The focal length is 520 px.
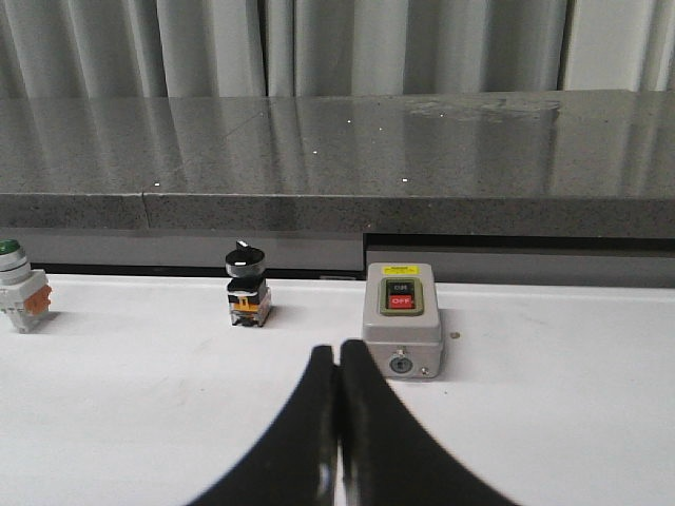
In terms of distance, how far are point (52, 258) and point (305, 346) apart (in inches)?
12.95

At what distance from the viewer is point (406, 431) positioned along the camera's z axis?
0.08 m

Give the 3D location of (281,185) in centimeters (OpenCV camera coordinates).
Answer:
(-5.5, -5.8, 53.7)

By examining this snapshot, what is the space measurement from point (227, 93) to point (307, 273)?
0.67 meters

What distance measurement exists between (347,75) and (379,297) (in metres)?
0.78

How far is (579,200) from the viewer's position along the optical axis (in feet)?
1.53

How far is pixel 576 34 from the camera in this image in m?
0.97

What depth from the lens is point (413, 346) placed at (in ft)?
1.24

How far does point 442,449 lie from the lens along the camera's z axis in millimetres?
73

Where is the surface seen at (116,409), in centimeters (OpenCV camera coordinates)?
(-15.7, 12.2, 37.8)

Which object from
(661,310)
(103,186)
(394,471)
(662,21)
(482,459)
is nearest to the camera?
(394,471)

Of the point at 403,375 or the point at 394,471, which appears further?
the point at 403,375

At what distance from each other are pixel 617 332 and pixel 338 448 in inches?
17.02

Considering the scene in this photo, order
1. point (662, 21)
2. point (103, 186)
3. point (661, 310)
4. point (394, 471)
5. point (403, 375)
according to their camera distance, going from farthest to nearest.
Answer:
point (662, 21) → point (103, 186) → point (661, 310) → point (403, 375) → point (394, 471)

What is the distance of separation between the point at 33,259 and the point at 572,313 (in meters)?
0.56

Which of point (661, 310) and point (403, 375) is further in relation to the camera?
point (661, 310)

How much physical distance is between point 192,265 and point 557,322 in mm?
366

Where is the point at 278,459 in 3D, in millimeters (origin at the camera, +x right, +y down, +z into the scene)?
(-7, 29, 70)

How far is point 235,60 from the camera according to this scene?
3.451 ft

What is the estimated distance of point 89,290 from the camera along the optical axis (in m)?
0.54

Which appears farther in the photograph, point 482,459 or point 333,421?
point 482,459

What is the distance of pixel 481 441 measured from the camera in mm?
338

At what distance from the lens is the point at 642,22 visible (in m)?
0.94
